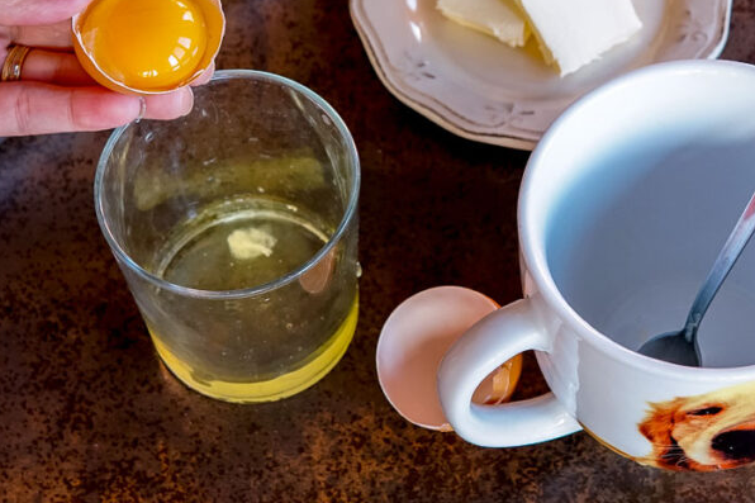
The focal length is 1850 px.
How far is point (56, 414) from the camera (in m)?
0.574
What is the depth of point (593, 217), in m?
0.547
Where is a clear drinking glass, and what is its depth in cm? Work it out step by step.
Pixel: (238, 233)
Edge pixels: (215, 72), (262, 401)
Apparent span = √((262 − 215)² + (401 − 72)²) = 332 px
Physical span ≈ 10.4 cm
Depth = focal length × physical span ÷ apparent span = 1850 × 10.4 ÷ 332 = 58.0 cm
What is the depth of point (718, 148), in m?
0.534
